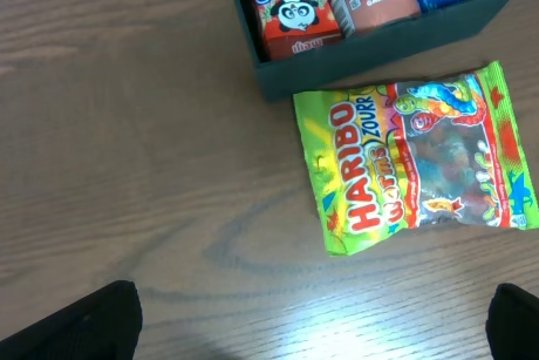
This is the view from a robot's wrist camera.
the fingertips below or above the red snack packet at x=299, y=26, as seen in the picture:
Below.
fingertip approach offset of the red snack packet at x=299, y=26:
24.5 cm.
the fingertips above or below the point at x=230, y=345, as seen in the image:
Above.
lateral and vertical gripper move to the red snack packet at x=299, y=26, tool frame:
1.0 cm left, then 4.1 cm up.
